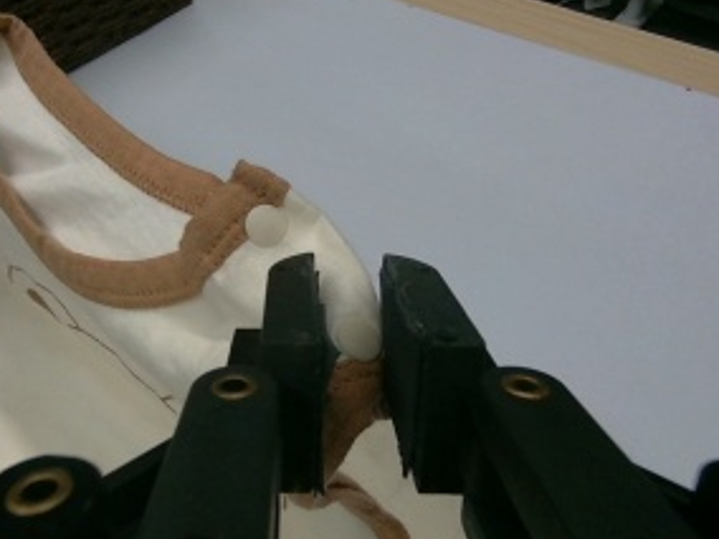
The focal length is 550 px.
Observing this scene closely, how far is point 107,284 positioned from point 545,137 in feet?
0.898

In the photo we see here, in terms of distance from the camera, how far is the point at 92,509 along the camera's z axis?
55 millimetres

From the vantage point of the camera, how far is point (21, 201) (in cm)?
15.4

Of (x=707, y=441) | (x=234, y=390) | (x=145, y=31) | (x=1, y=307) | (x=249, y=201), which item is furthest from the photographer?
(x=145, y=31)

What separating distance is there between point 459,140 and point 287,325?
0.273 meters

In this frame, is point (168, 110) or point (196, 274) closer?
point (196, 274)

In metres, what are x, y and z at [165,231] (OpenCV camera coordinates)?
(-0.051, -0.010, 0.141)

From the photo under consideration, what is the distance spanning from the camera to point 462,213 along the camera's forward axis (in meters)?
0.297

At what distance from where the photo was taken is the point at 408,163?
0.320 m

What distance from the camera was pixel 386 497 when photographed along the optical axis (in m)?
0.209

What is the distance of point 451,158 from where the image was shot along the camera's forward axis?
1.059 ft

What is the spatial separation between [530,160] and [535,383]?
0.269 m

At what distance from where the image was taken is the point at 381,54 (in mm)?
387

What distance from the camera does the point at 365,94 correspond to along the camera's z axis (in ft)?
1.178

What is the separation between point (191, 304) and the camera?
13.2 cm

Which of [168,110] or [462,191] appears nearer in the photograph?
[462,191]

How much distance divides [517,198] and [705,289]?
9.5 cm

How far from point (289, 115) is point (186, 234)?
0.232 metres

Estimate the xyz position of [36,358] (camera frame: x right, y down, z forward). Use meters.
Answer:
(-0.149, 0.041, 0.239)

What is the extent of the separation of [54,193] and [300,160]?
18.1cm

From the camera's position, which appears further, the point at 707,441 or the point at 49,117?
the point at 707,441

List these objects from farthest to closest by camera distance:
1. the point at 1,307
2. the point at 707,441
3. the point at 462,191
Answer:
the point at 462,191, the point at 1,307, the point at 707,441

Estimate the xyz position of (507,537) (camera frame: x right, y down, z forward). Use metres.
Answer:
(0.017, 0.032, 0.067)
